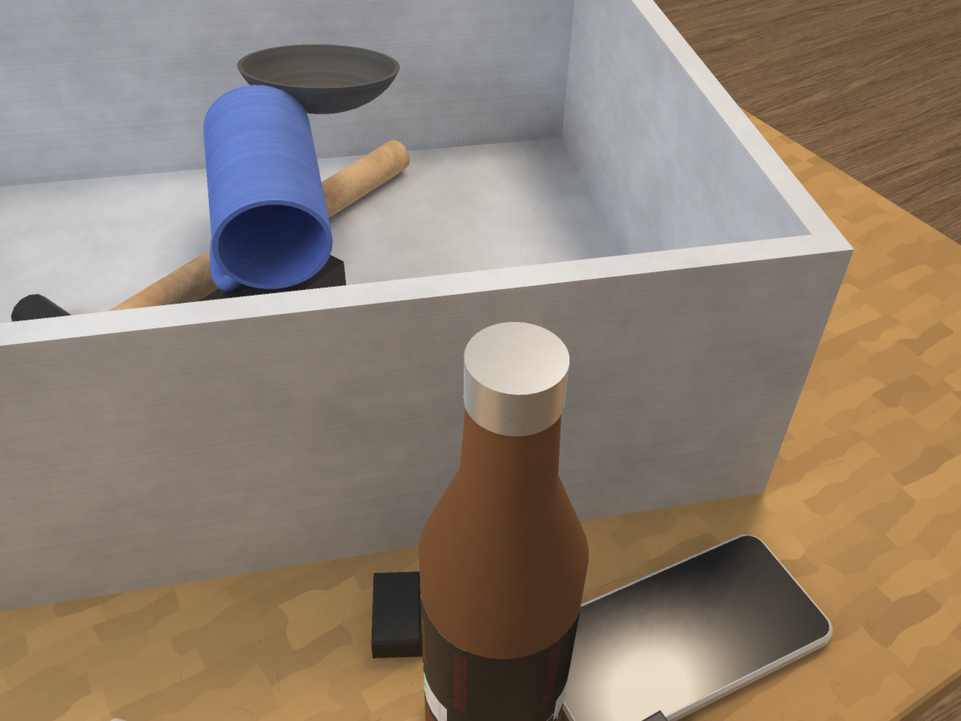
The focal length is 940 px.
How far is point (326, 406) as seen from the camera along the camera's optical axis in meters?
0.409

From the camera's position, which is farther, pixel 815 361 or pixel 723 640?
pixel 815 361

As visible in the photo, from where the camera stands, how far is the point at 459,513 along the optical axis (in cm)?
30.0

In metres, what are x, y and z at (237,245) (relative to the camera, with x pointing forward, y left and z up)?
(0.547, 0.142, 0.067)

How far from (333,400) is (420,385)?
0.038m

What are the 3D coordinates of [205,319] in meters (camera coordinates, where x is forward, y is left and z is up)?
(0.366, 0.108, 0.016)

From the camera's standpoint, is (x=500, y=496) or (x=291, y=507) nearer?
(x=500, y=496)

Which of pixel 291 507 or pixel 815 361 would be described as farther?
pixel 815 361

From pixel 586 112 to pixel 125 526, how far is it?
0.460 meters

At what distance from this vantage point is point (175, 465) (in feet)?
1.364

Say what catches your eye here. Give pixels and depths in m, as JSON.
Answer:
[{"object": "phone", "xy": [689, 634], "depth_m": 0.451}, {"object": "mug", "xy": [261, 172], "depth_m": 0.508}]

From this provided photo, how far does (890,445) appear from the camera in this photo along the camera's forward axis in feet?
1.818

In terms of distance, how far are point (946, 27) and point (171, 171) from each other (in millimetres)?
2332

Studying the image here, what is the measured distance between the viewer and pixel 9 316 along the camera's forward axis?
0.614m

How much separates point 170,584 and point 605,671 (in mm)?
221

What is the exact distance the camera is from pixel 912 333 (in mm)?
627

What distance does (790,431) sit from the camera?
0.560 metres

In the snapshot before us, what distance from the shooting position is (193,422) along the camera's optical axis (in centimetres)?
40.0
